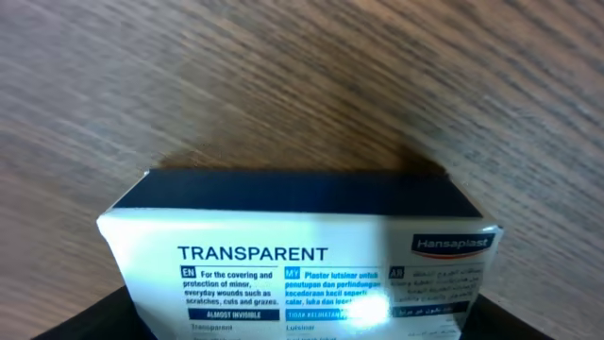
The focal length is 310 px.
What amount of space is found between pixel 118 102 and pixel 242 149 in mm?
33

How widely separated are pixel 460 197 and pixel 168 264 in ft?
0.21

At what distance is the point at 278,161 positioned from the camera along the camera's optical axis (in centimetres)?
8.2

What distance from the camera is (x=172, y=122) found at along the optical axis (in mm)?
78

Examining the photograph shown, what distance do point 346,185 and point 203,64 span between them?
44 millimetres

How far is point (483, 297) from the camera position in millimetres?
71

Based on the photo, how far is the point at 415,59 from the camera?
0.231 feet

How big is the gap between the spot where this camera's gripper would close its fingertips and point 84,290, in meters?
0.08

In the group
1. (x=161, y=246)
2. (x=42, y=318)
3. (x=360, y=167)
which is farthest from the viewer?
(x=42, y=318)

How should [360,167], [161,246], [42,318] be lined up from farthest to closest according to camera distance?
1. [42,318]
2. [360,167]
3. [161,246]

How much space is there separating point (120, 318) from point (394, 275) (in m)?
0.06

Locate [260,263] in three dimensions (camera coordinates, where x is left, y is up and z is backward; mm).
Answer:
(8, -19, -62)

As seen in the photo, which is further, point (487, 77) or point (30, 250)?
point (30, 250)

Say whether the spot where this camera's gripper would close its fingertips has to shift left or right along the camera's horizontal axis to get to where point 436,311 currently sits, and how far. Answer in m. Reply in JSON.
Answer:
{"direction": "right", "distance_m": 0.031}

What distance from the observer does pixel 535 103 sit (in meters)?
0.07

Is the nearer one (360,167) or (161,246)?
(161,246)

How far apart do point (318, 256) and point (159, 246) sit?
0.03 metres

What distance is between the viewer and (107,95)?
76mm

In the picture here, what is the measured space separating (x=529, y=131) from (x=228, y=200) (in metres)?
0.08

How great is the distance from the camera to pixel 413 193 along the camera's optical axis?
7.0 cm

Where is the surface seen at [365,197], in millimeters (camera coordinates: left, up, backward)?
(-14, -6, -67)

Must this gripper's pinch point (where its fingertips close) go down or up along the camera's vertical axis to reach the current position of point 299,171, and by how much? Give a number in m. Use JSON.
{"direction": "up", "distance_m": 0.034}

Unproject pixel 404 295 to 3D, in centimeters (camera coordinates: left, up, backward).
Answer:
(-2.3, -2.7, -6.5)

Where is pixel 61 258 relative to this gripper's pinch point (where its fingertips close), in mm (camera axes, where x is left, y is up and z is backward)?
(78, 6, -5)

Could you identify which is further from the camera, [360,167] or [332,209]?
[360,167]

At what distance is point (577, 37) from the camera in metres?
0.07

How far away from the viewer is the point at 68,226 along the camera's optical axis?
0.307 ft
